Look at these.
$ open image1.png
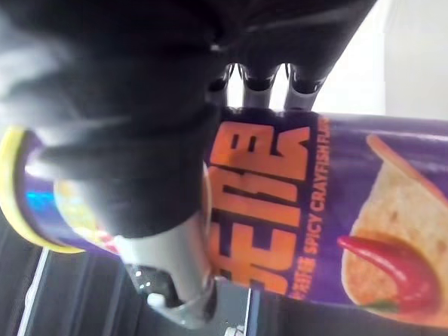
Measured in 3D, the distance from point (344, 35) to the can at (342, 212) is 2.2 inches.
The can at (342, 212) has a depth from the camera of 3.1 inches.
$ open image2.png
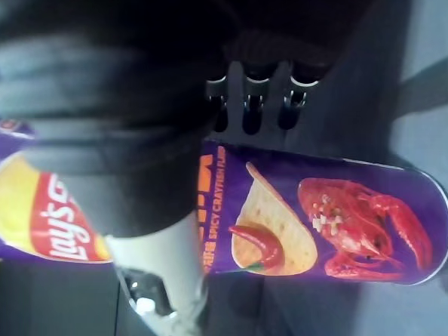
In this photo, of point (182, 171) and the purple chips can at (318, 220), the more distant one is the purple chips can at (318, 220).
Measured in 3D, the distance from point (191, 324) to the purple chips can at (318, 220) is 2.8 inches.
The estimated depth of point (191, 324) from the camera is 3.2 inches.
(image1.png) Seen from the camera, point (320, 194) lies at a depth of 3.2 inches.
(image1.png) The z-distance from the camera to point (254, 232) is 3.3 inches.
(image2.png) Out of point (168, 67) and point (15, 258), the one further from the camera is point (15, 258).
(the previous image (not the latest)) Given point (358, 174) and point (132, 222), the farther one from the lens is point (358, 174).
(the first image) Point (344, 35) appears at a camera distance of 2.8 inches.
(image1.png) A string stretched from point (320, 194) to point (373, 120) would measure 1.6 inches.
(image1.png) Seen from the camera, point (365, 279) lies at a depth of 3.1 inches.
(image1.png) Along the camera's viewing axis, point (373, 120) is 3.8 inches out.
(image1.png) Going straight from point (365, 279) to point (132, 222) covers 3.1 inches.
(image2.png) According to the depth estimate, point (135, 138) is 1.9 inches from the camera.
